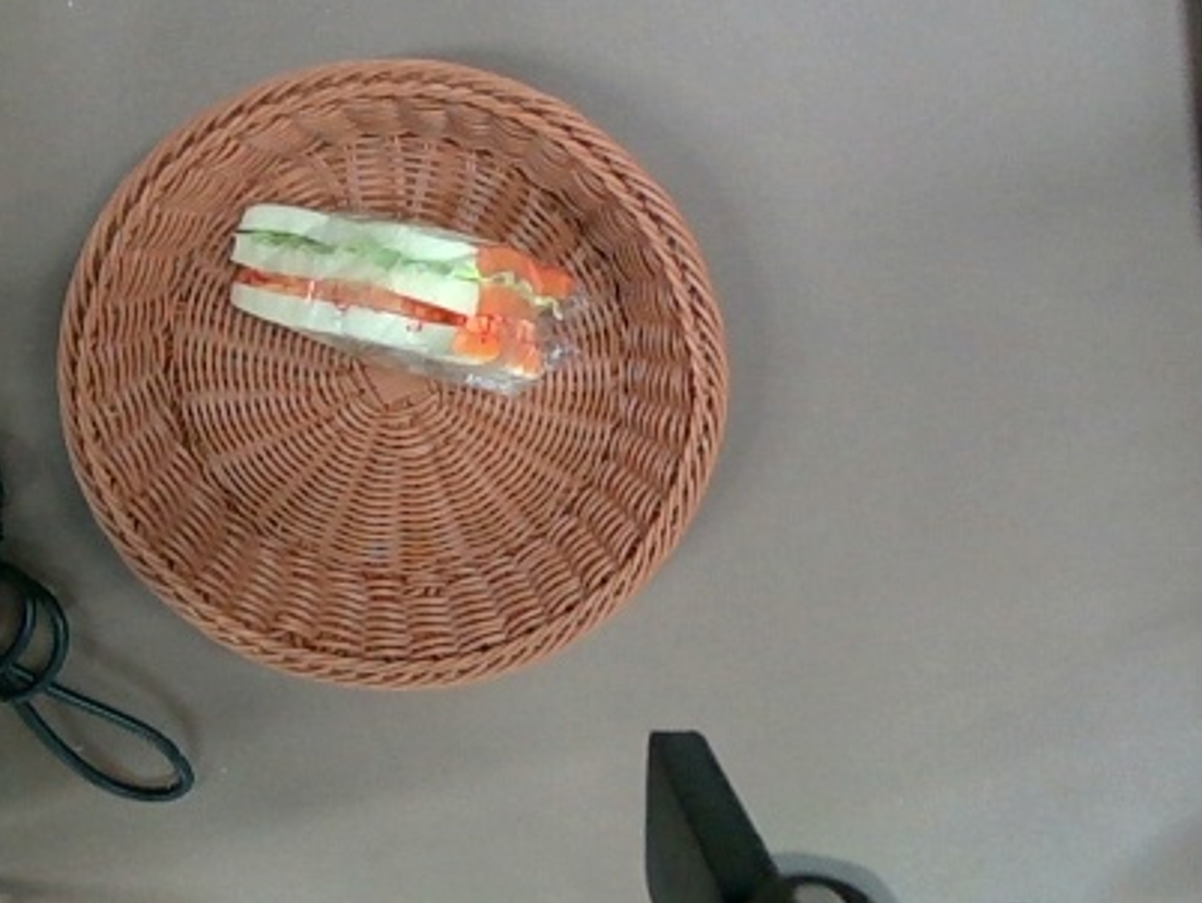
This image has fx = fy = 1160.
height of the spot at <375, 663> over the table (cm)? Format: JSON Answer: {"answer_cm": 5}
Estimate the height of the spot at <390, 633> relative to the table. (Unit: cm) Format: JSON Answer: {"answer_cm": 4}
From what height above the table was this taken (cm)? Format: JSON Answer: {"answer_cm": 54}
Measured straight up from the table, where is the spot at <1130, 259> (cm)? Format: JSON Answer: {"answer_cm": 0}
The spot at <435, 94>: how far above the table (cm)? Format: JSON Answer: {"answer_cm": 5}
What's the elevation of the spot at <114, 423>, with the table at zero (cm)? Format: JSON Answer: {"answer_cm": 4}
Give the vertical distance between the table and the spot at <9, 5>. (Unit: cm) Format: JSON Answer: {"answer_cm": 0}
